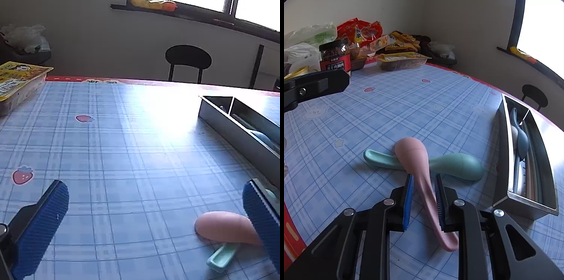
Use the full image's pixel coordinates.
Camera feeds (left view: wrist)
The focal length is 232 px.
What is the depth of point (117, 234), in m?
0.18
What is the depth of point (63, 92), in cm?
44.9
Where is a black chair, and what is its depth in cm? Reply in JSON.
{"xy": [189, 61], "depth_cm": 118.9}
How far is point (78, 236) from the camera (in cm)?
17.4
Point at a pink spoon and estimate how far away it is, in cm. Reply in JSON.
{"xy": [222, 227], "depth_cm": 18.8}
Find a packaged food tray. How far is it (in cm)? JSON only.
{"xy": [6, 89], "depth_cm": 32.0}
